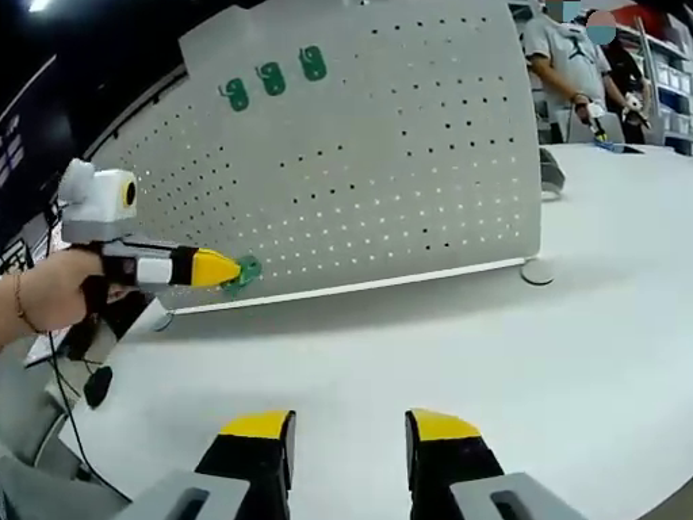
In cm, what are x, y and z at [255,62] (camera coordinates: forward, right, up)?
(27.4, -10.9, 24.0)

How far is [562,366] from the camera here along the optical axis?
0.207m

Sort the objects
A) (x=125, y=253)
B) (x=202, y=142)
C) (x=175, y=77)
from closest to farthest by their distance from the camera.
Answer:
(x=125, y=253) < (x=202, y=142) < (x=175, y=77)

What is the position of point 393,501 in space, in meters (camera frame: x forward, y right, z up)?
(0.160, 0.036, -0.185)

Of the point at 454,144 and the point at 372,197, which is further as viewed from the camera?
the point at 372,197

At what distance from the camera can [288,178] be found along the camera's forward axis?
350 millimetres

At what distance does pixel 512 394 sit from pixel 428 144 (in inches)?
11.00

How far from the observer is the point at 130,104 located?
2.807m

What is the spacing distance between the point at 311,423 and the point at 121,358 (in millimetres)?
491

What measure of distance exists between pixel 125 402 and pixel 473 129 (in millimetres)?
641

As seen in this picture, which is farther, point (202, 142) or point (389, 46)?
point (202, 142)

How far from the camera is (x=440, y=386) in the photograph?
24.5cm

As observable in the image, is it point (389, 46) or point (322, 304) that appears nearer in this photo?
point (389, 46)

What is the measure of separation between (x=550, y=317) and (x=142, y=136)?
2.022ft

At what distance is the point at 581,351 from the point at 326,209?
1.138ft

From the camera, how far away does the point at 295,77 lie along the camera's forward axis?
28.2cm

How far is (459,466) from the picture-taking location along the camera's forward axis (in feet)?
0.192

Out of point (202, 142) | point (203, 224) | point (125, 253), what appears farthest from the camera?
point (203, 224)

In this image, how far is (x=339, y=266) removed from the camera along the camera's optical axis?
0.409 meters

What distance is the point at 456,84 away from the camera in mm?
261

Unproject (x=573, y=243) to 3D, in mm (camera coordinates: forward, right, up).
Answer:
(359, 369, 34)

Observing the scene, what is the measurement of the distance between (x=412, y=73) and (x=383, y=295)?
290mm

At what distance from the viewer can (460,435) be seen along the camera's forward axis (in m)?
0.075
